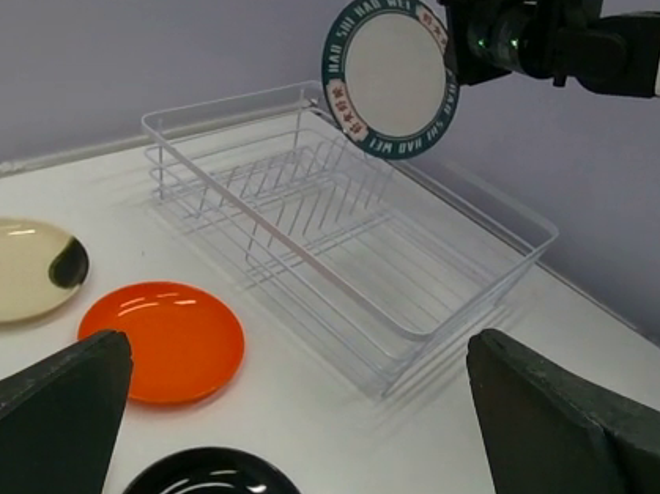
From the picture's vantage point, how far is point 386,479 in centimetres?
52.2

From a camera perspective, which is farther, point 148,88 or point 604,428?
point 148,88

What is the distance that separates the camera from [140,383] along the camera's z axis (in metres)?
0.530

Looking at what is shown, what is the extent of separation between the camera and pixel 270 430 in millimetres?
531

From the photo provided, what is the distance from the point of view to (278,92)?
1.028 metres

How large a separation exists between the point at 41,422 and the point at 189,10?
0.796 meters

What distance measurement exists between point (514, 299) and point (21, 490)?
0.740m

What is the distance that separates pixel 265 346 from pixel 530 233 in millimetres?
484

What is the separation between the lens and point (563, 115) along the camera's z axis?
2.723 feet

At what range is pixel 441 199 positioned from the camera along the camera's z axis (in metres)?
0.940

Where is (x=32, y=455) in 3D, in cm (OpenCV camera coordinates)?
(-4.9, 3.4, 9.9)

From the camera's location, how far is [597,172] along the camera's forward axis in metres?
0.823

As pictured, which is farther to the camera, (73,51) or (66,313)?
(73,51)

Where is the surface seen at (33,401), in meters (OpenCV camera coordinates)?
(-0.049, 0.026, 0.100)

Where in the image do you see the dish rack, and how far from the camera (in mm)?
(342, 238), 787 mm

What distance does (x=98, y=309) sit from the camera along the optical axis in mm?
572

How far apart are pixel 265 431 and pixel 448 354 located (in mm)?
235

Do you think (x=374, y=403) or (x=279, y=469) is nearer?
(x=279, y=469)
